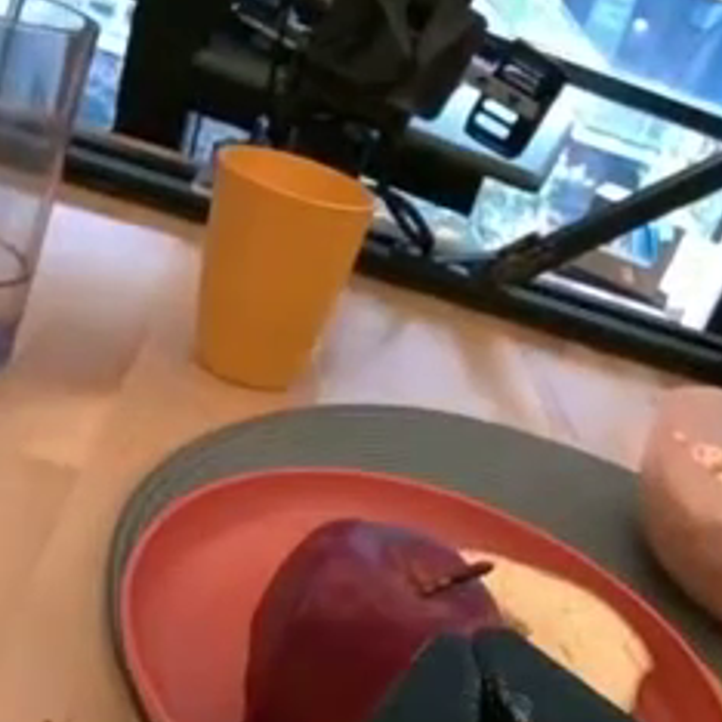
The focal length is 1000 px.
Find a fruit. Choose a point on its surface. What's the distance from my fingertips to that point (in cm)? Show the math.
Where the fingertips would meet: at (463, 669), depth ≈ 11.0 cm
Fruit: at (371, 590), depth ≈ 24.0 cm
Ahead = object depth - fingertip depth = 24.0 - 11.0 = 13.0 cm
Right of the fingertips ≈ -1.0 cm
Down from the fingertips ≈ 0.4 cm
Distance = √(ahead² + right² + down²) = √(13.0² + (-1.0)² + 0.4²) = 13.0 cm
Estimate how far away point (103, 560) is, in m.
0.350
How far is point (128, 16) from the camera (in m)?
0.971
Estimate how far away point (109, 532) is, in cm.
36.5
